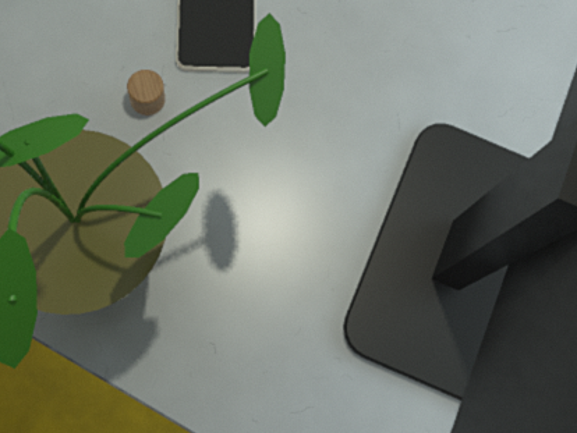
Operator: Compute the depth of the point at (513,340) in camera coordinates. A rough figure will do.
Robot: Its depth is about 21 in.
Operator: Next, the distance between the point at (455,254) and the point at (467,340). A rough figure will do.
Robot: ~3 in
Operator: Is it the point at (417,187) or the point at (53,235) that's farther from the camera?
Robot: The point at (417,187) is the farther one.
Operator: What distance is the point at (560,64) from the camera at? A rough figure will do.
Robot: 31 in from the camera.
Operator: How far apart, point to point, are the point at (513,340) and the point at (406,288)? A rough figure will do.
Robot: It comes to 8 in.
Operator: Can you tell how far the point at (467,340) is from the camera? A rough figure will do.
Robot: Its depth is about 28 in.
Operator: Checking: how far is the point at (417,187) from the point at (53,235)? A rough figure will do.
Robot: Estimated: 12 in.
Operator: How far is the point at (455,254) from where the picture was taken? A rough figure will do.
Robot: 26 in, roughly.
